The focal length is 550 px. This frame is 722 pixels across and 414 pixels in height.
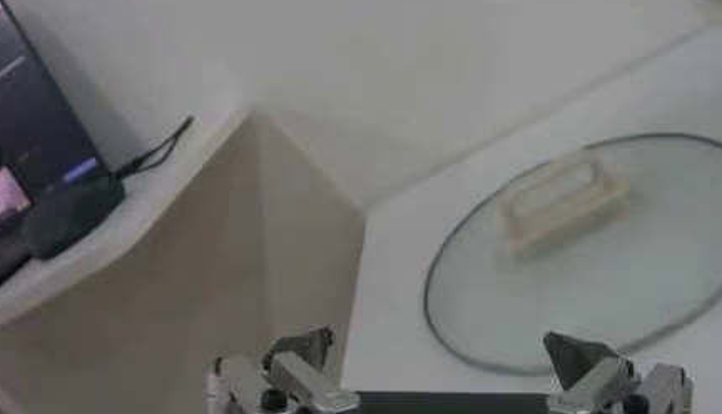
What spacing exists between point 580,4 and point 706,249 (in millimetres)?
374

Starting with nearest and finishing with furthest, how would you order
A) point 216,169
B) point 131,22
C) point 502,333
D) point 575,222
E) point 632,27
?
point 502,333 < point 575,222 < point 632,27 < point 131,22 < point 216,169

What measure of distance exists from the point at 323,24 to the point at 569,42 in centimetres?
29.3

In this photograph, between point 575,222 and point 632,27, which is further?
point 632,27

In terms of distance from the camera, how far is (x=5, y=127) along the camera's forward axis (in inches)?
28.60

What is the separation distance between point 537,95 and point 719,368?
1.460ft

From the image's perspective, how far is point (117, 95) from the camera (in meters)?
0.733

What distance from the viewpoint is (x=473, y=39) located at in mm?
644

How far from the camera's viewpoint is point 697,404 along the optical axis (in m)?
0.271

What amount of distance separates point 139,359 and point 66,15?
51.9cm

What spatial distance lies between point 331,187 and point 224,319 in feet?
0.919

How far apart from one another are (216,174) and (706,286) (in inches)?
23.82

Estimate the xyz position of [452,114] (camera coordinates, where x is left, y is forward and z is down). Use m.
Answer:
(-0.117, 0.687, -0.117)

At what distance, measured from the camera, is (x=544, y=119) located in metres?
0.659

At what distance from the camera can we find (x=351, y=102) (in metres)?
0.698

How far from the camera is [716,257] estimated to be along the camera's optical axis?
0.335 m

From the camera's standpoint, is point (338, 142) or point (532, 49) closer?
point (532, 49)

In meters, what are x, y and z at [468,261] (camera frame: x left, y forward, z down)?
(-0.099, 0.493, 0.049)

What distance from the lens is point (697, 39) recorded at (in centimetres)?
58.9

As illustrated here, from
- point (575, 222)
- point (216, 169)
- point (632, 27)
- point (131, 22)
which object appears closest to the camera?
point (575, 222)

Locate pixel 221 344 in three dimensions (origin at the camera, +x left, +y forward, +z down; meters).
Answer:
(0.214, 0.881, 0.214)

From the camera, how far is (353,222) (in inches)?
30.38

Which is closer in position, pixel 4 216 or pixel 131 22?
pixel 131 22
